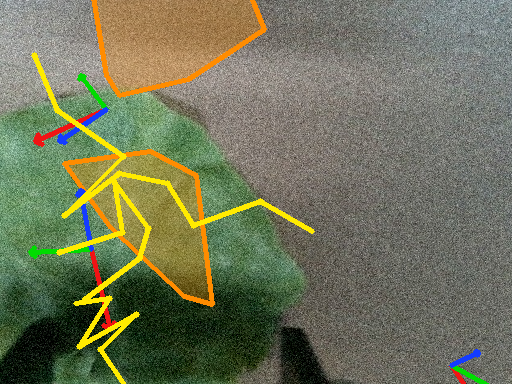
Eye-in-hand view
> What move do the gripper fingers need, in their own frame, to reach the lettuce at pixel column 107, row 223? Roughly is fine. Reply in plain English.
The fingertips need to go 1 cm to the left, 5 cm up and 3 cm back.
